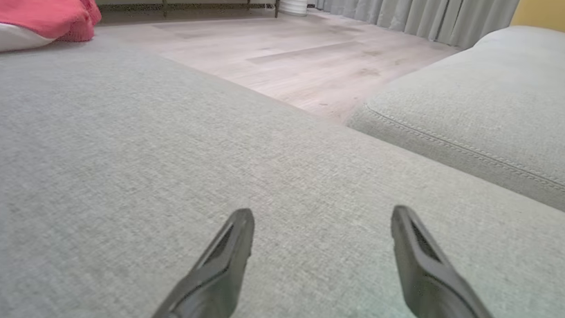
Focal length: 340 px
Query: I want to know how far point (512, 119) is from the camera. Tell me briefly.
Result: Close to 0.40 m.
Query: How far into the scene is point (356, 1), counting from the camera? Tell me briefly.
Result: Roughly 3.53 m from the viewpoint.
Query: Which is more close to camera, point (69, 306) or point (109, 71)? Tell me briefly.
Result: The nearer one is point (69, 306).
